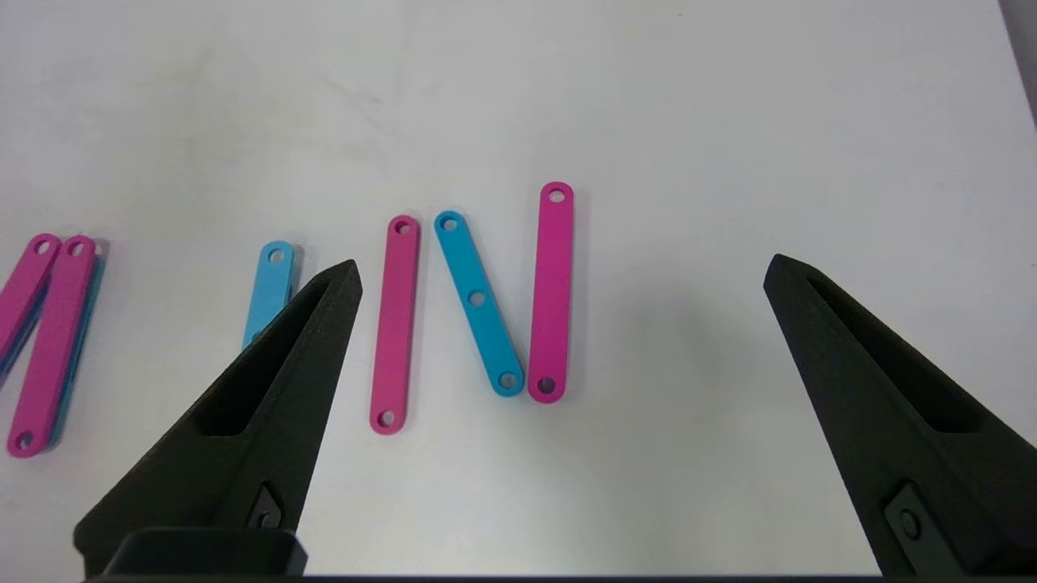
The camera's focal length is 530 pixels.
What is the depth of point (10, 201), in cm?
34.6
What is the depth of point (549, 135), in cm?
34.1
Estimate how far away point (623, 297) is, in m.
0.301
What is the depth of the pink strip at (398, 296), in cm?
31.1
